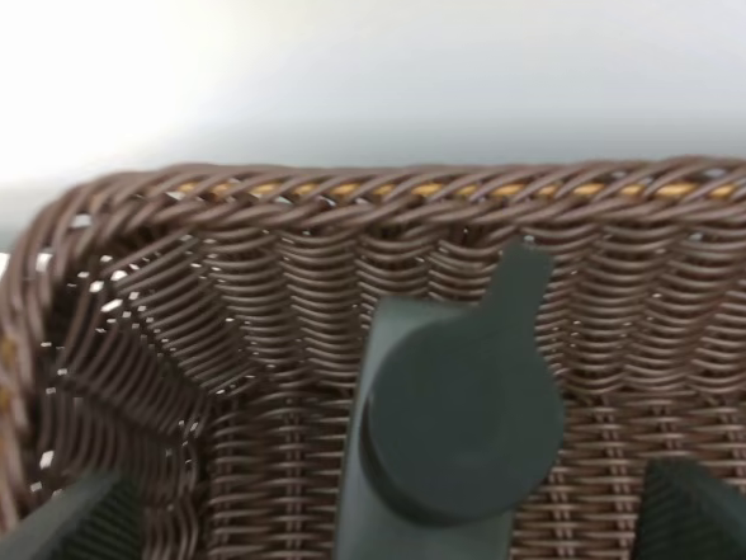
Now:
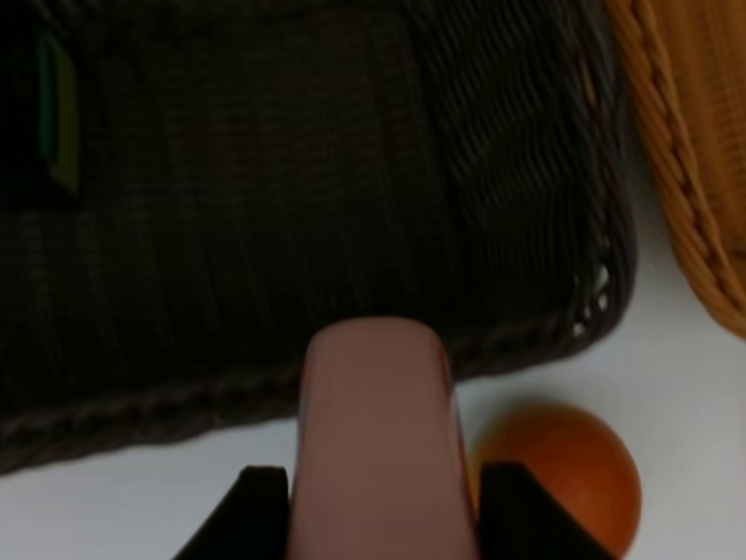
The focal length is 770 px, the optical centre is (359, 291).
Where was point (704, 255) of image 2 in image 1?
out of view
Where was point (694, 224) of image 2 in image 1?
out of view
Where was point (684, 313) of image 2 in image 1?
out of view
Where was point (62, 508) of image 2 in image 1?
out of view
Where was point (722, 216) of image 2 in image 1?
out of view
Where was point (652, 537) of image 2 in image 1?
out of view
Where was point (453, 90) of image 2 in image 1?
out of view
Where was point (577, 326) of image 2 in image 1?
out of view
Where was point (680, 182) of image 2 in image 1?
out of view
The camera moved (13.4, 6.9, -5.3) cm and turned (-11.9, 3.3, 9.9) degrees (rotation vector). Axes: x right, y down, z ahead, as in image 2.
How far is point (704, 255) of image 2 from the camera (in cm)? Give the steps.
In image 1: out of view, so can't triangulate
Depth ~ 27.4 cm
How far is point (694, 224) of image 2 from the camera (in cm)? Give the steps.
In image 1: out of view, so can't triangulate
Depth ~ 27.7 cm
